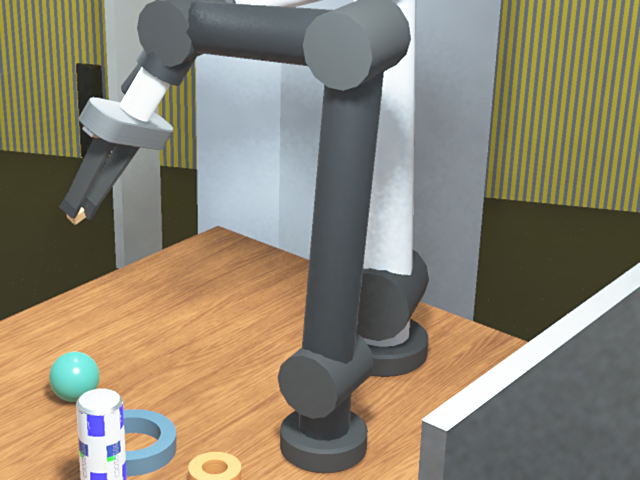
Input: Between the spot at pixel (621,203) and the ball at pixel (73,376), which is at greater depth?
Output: spot at pixel (621,203)
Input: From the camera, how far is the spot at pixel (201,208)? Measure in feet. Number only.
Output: 9.1
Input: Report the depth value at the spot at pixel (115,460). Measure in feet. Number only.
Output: 4.8
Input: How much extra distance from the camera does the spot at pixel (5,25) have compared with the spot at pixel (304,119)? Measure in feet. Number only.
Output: 6.9
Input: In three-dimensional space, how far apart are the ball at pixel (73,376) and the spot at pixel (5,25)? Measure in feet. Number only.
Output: 10.8
